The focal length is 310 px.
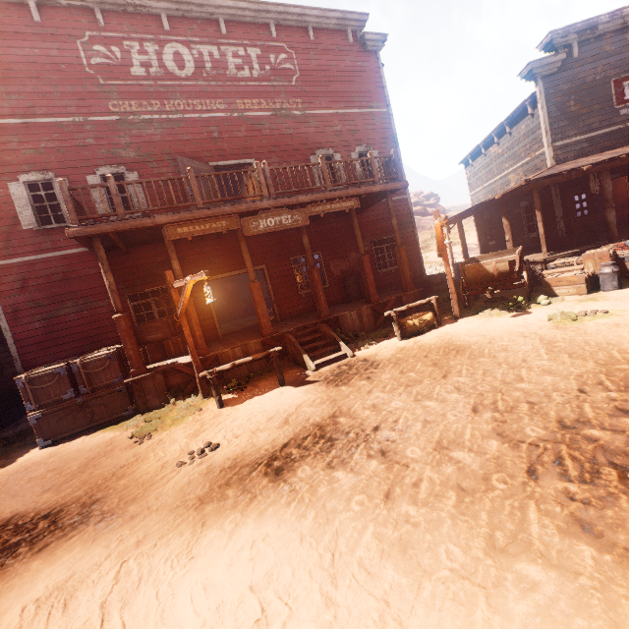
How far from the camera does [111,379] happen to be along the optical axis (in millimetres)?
8219

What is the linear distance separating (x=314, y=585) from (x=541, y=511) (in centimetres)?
196

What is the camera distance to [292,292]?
42.2 feet

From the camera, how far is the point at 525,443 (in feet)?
11.4

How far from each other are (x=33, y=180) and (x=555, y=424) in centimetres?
1383

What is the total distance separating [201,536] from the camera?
10.9ft

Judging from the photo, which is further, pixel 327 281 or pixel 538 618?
pixel 327 281

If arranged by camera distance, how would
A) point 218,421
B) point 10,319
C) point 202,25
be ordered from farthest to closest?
point 202,25
point 10,319
point 218,421

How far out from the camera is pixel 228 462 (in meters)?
4.69

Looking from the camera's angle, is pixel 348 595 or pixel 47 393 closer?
pixel 348 595

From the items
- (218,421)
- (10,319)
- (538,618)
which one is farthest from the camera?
(10,319)

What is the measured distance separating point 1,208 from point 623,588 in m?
14.2

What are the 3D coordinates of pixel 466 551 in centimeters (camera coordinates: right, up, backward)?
(119, -186, -246)

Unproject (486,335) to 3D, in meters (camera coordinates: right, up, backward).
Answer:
(4.15, -0.51, -7.57)

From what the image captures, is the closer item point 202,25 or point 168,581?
point 168,581

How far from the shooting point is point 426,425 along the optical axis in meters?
4.38

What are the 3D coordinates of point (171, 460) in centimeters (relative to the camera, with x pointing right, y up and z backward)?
(-238, -243, -524)

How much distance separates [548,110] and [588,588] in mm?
15857

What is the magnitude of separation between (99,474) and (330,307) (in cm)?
926

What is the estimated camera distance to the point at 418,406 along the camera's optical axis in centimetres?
495

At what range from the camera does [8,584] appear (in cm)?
335

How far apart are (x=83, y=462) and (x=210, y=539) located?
4.47 meters

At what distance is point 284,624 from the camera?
225cm
